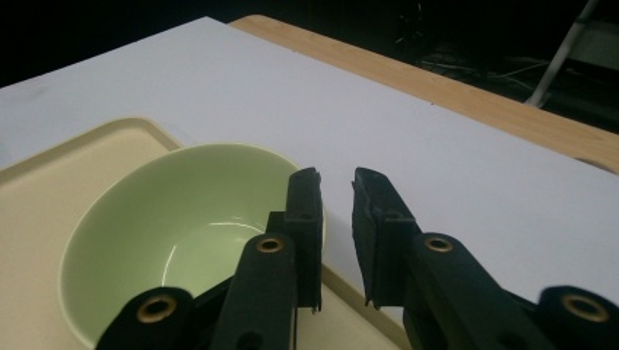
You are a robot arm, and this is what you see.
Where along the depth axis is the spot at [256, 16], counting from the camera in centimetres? The spot at [256, 16] sits 55.4 cm from the camera.
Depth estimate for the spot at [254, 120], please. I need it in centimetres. Looking through the camera, the spot at [254, 120] is about 31.7 cm away.
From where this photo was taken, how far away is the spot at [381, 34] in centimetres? From where the picture was taken, the spot at [381, 34] is about 149.6 cm away.
